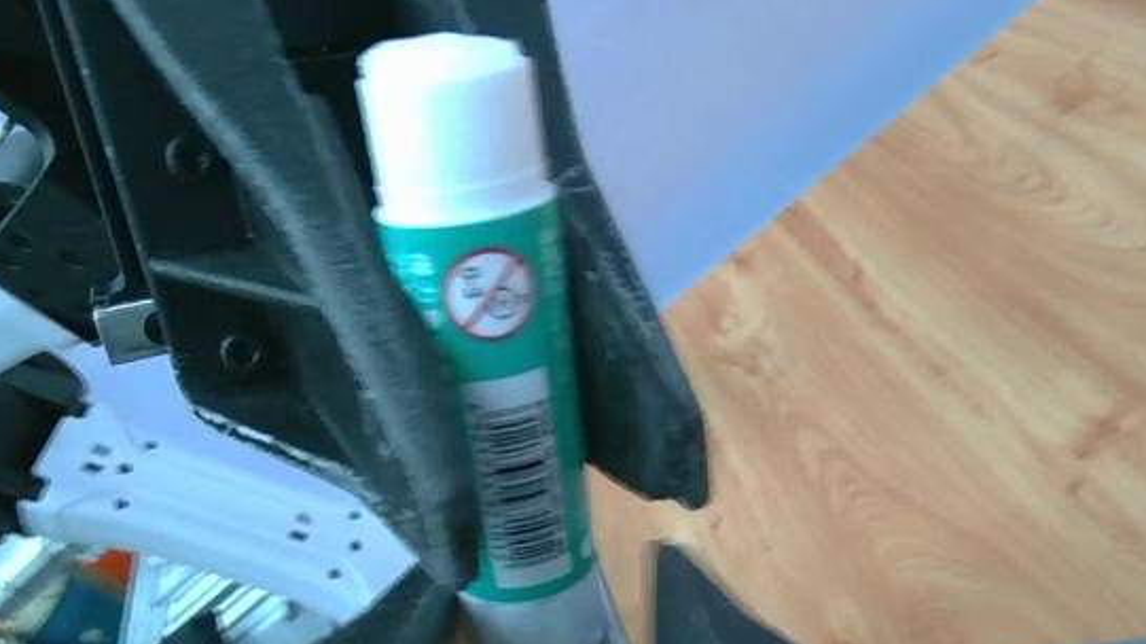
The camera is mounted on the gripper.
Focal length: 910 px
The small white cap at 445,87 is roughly 0.017 meters across.
